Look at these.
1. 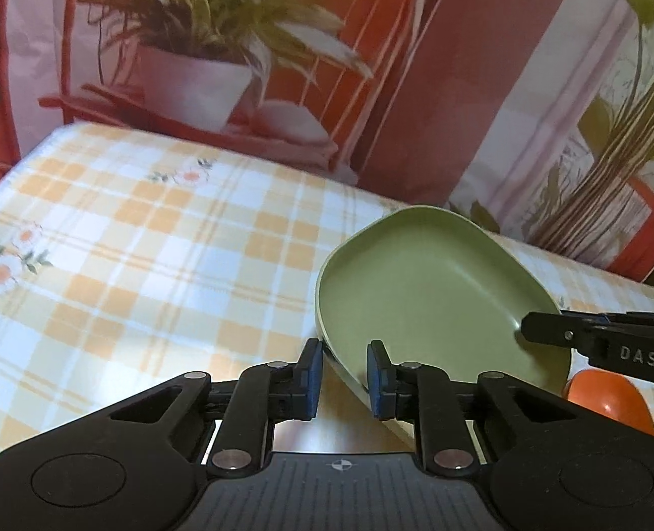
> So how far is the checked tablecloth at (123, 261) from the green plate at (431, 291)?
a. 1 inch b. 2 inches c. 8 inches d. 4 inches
c.
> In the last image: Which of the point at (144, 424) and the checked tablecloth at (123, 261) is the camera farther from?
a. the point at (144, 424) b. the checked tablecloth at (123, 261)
b.
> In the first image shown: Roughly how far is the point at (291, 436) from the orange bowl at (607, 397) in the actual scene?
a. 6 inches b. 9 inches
b.
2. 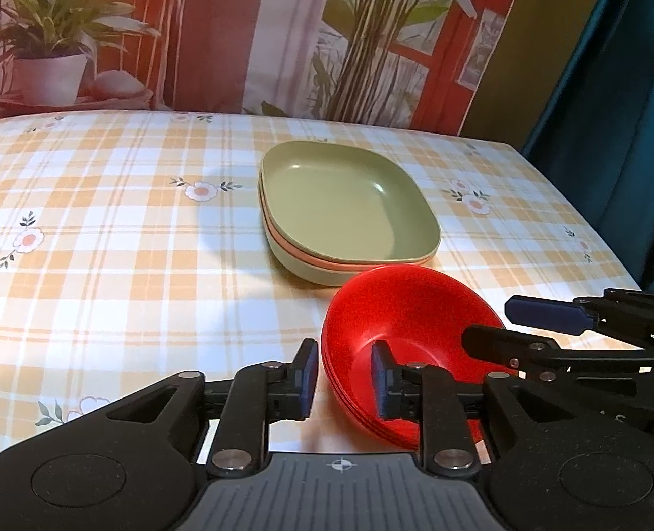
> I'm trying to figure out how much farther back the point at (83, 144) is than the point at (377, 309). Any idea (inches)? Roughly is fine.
4 inches
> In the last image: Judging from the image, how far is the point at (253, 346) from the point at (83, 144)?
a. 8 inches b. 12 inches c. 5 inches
b.
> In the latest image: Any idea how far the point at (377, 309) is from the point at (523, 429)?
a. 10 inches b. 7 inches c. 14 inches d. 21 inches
b.
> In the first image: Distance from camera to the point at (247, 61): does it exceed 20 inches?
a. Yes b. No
b.
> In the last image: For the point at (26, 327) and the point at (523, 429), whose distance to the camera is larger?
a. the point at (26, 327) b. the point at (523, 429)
a.
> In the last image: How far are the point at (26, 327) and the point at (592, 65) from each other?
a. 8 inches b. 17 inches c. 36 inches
c.
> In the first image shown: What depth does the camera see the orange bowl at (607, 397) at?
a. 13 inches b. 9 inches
b.
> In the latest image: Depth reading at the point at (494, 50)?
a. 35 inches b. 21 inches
b.
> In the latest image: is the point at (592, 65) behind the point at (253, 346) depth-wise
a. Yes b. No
a.
